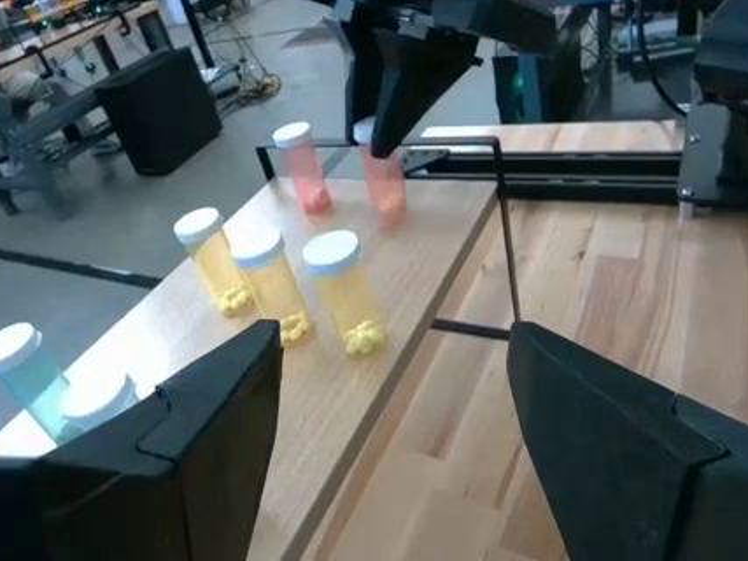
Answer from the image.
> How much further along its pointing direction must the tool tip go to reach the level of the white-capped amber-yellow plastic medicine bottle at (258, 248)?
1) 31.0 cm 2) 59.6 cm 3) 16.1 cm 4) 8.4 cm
3) 16.1 cm
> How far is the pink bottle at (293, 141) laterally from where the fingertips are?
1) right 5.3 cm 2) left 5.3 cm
2) left 5.3 cm
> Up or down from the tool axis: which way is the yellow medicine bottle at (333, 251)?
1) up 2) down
2) down
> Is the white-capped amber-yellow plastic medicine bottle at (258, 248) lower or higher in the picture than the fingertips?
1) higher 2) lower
1) higher
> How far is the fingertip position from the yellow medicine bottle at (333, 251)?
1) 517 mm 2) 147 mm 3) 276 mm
2) 147 mm
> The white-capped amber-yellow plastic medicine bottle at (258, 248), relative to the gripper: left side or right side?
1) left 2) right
1) left
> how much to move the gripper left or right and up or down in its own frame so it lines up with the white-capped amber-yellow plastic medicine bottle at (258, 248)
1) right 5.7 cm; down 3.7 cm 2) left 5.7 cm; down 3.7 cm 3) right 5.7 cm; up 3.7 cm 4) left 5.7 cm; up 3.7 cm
2) left 5.7 cm; down 3.7 cm
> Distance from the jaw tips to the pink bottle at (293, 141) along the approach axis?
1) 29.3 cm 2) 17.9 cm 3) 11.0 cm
1) 29.3 cm
